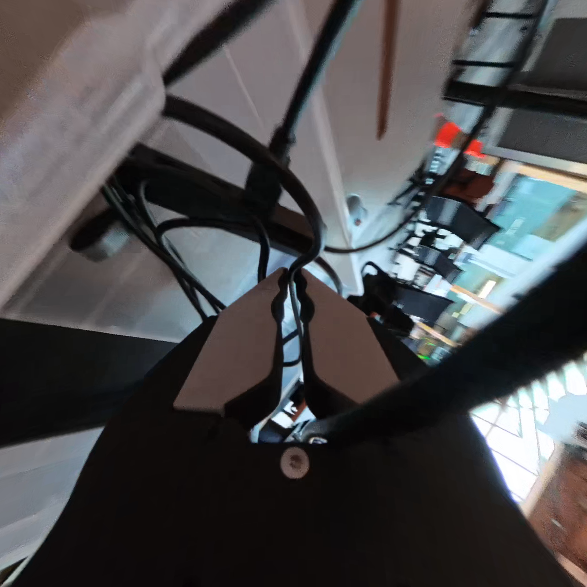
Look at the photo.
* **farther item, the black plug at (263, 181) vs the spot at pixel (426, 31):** The spot at pixel (426, 31).
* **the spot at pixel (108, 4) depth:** 98 mm.
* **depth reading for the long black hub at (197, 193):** 112 mm.
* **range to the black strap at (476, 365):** 39 mm.
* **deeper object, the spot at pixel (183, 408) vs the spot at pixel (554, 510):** The spot at pixel (554, 510).
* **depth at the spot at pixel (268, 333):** 88 mm.
